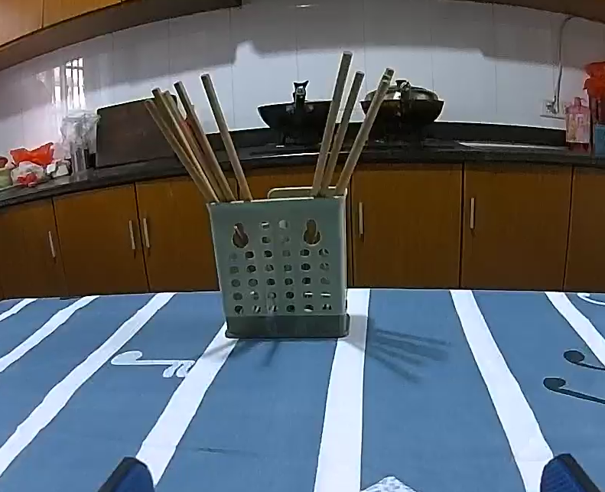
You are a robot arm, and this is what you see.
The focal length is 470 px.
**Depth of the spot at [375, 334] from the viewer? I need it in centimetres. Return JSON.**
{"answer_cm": 47.5}

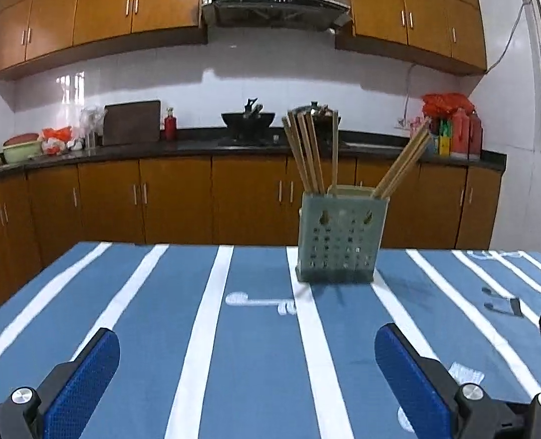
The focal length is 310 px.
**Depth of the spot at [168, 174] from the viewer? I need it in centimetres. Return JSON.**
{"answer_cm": 152.0}

